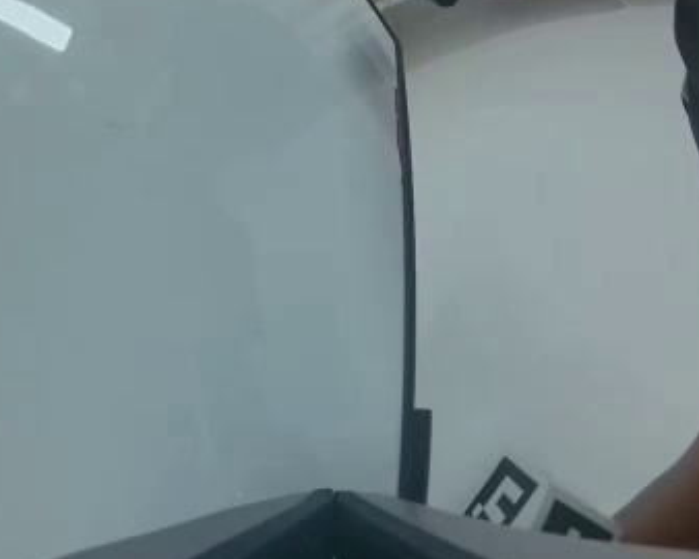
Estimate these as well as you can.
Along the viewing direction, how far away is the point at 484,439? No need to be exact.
26 inches.
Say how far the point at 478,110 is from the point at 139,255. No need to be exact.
48 inches.
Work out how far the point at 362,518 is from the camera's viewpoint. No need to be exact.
3 inches.
